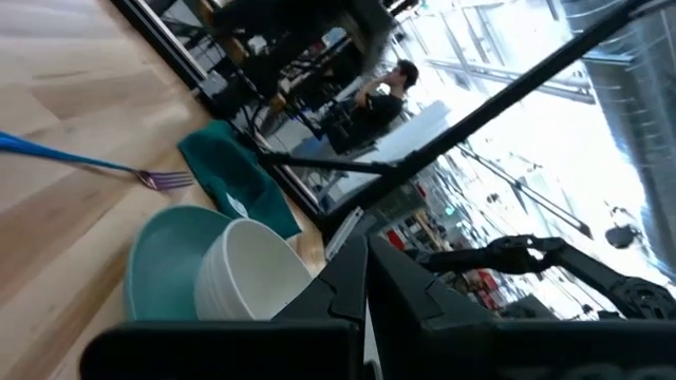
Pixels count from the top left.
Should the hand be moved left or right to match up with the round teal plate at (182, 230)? left
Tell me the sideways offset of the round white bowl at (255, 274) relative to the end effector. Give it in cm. left by 10.4 cm
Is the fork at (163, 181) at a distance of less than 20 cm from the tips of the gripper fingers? no
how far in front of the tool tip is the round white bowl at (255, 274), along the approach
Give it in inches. 8.9 in
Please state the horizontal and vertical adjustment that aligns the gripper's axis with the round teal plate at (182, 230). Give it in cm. left by 17.6 cm, then down by 10.3 cm
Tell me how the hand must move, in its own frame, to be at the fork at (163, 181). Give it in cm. left by 22.6 cm, then down by 7.2 cm, then forward by 29.5 cm
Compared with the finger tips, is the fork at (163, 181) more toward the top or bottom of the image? top
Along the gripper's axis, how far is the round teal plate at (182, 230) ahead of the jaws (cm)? 22.4 cm
